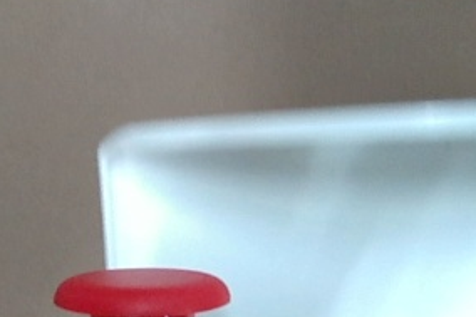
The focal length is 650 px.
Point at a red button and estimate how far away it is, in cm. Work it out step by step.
Pixel: (134, 304)
Endpoints: (59, 306), (220, 306)
Span in the image = 220 - 59 = 161 px
Actual span: about 3.6 cm
Depth = focal length * actual span / span in the image = 650 * 3.6 / 161 = 14.5 cm
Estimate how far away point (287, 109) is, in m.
0.33
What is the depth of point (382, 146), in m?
0.22
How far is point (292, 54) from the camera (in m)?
0.33
